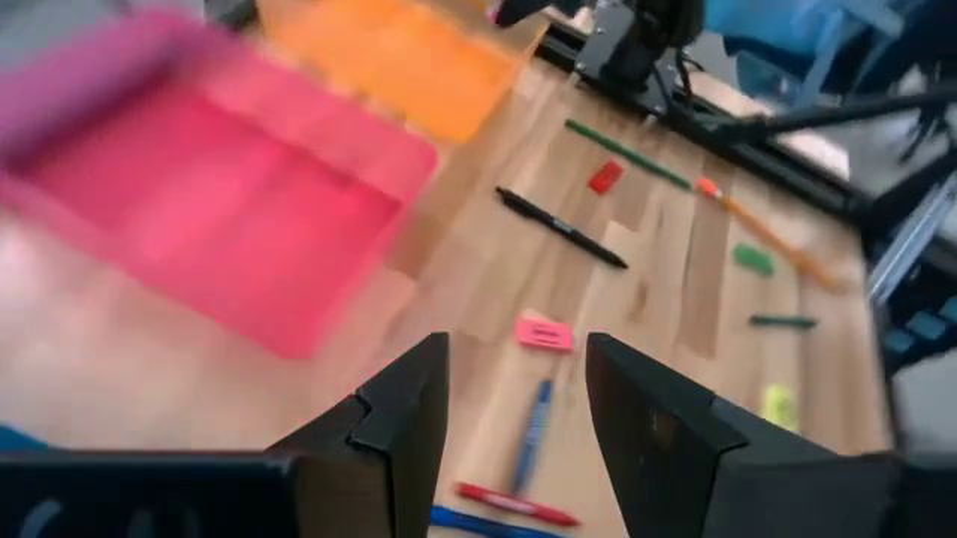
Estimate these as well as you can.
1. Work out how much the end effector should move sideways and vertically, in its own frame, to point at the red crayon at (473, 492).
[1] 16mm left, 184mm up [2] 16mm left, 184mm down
[2] 16mm left, 184mm down
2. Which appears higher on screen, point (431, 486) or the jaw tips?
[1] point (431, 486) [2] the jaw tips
[2] the jaw tips
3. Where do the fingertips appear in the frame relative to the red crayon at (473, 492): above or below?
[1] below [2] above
[2] above
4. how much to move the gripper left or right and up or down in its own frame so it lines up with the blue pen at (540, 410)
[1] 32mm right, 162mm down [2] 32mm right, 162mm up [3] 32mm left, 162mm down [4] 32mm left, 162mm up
[1] 32mm right, 162mm down
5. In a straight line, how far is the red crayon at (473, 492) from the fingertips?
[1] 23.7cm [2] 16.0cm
[1] 23.7cm
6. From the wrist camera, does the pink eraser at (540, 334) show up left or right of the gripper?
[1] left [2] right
[2] right
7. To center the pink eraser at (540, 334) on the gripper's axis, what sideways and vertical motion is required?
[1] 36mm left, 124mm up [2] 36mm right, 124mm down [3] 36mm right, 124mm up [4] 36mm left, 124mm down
[2] 36mm right, 124mm down
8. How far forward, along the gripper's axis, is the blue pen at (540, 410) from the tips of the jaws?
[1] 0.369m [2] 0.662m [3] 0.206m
[3] 0.206m
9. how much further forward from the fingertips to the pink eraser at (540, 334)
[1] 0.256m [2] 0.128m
[1] 0.256m
